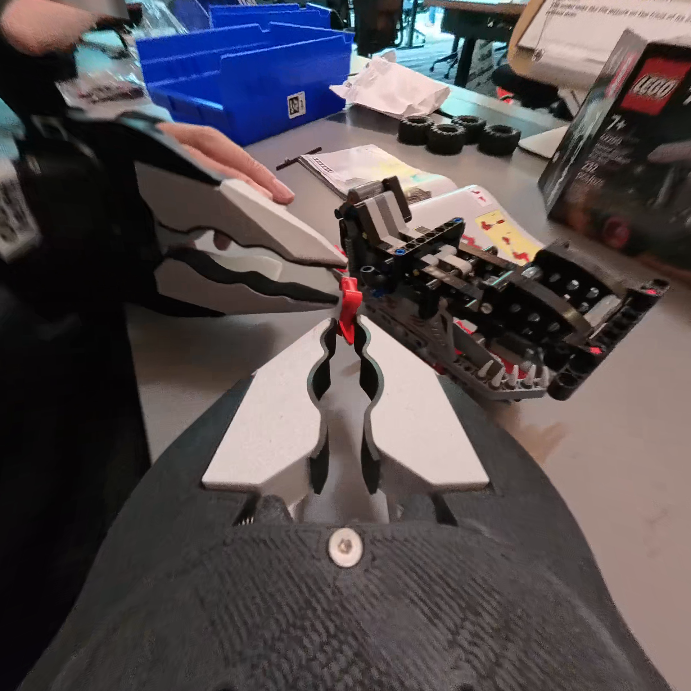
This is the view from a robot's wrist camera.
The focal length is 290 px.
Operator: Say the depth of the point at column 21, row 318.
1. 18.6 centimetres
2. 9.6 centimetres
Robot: 1
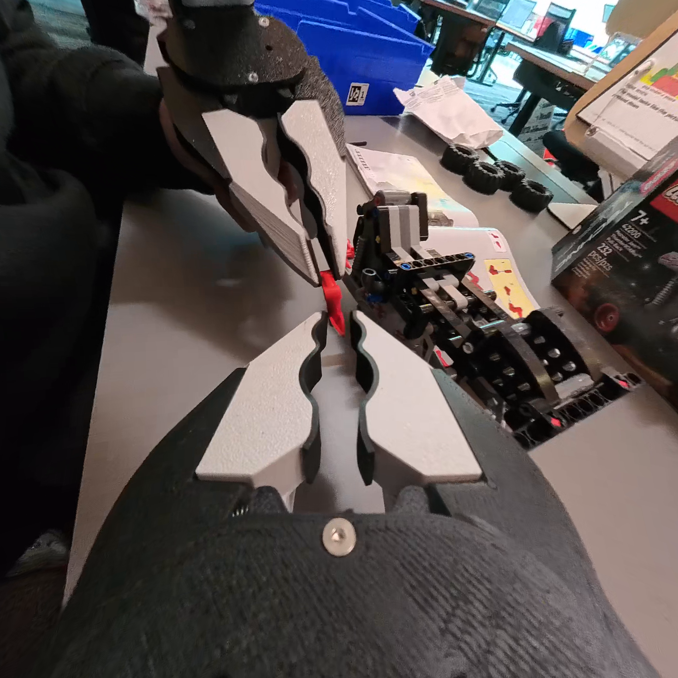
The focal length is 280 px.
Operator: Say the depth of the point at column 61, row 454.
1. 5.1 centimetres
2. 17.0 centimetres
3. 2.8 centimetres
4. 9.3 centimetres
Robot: 2
